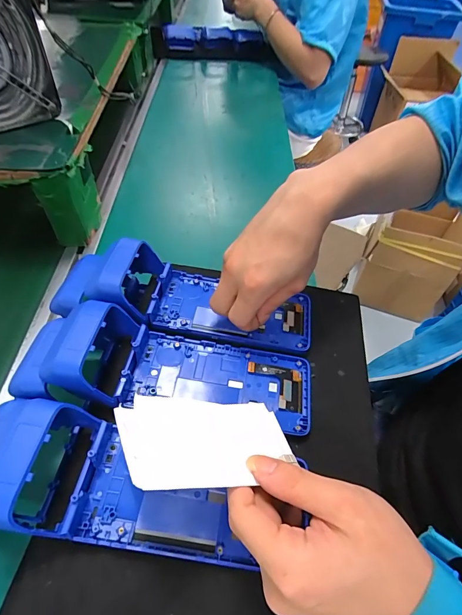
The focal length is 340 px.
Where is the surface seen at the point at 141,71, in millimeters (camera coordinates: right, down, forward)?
(-197, -514, 819)

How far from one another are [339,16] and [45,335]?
1.020m

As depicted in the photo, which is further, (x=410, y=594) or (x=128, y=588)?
(x=128, y=588)

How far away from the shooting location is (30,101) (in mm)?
461

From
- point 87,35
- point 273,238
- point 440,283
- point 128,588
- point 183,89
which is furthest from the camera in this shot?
point 440,283

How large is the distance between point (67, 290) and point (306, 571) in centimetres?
31.7

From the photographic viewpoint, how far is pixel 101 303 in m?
0.305

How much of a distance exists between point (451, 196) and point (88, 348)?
0.372 metres

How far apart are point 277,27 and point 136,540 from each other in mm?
1183

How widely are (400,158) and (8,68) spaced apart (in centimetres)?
44.6

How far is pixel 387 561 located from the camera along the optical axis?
15.9 centimetres

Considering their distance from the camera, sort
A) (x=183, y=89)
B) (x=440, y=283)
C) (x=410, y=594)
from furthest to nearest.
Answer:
(x=440, y=283) > (x=183, y=89) > (x=410, y=594)

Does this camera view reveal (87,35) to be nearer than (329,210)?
No

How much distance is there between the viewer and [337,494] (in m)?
0.183

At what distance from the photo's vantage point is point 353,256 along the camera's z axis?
2.691ft

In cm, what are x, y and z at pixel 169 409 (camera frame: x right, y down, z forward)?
(-4.0, 6.6, 21.3)

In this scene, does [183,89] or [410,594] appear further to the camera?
[183,89]

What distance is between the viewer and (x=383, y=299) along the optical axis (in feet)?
4.617

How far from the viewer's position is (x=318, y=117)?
3.847 ft

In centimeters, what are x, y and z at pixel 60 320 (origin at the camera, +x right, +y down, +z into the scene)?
(-15.6, 1.4, 31.4)

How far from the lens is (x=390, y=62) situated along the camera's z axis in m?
2.181

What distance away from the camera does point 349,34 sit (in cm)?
97.4

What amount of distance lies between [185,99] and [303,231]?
769 mm
